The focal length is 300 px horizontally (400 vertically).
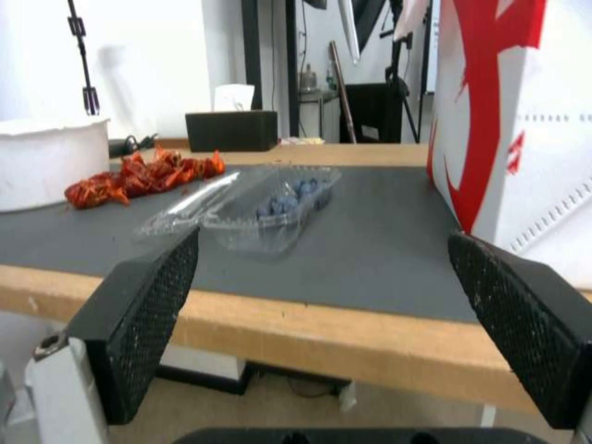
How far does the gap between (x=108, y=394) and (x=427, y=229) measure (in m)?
0.322

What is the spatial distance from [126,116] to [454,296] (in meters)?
1.047

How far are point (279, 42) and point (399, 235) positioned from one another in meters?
1.236

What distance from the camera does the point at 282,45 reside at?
1421 mm

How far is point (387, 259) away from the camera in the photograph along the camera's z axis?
0.926 ft

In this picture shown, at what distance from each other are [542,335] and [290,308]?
17.2 centimetres

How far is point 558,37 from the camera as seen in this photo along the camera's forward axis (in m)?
0.192

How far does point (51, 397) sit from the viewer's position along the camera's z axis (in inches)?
2.41

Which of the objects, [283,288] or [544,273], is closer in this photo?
[544,273]

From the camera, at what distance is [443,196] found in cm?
38.8

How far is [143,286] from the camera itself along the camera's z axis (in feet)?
0.284

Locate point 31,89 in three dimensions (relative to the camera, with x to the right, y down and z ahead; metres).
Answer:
(-0.908, -0.339, 1.016)

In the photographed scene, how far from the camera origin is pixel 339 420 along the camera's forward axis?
1115mm

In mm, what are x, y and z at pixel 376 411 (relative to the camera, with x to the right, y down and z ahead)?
(299, 543, 1146)

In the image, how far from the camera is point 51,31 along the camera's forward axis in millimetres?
946

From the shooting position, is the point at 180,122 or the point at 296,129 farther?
the point at 296,129

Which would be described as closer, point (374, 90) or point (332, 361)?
point (332, 361)

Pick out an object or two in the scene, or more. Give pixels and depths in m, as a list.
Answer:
- bag (525, 116): 0.207 m
- container (272, 206): 0.367 m
